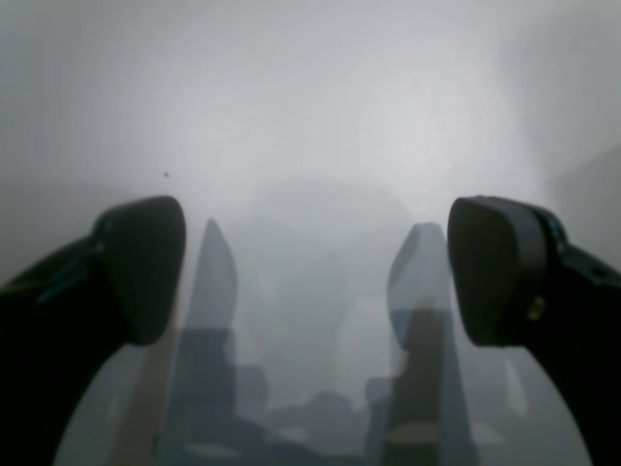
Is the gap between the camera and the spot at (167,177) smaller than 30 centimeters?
Yep
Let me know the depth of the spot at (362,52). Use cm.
About 12.9 centimeters
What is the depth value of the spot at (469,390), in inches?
About 4.8 inches
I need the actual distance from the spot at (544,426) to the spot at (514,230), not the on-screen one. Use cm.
About 9.9 centimeters
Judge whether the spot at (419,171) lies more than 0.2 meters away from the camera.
Nope
